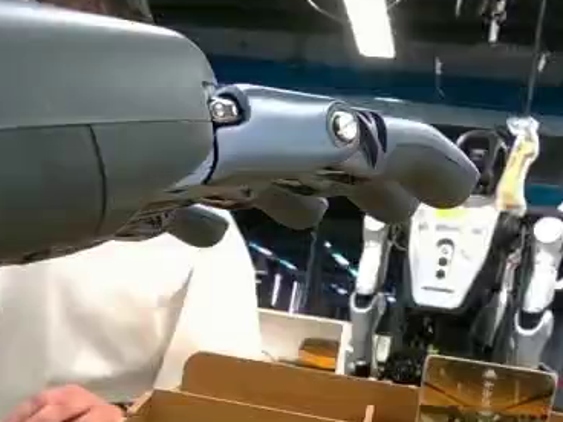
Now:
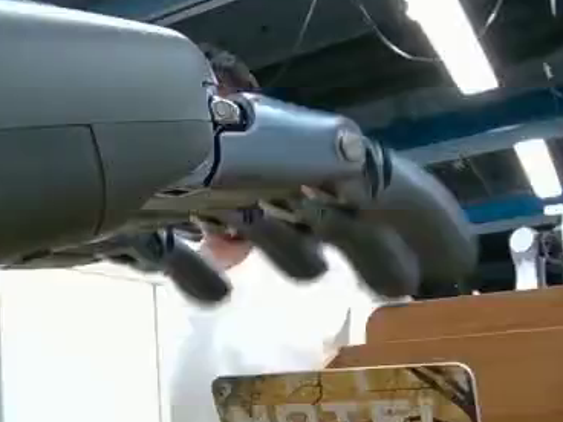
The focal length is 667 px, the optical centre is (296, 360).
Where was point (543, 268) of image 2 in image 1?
[388, 251]
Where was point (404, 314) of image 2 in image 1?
[215, 363]
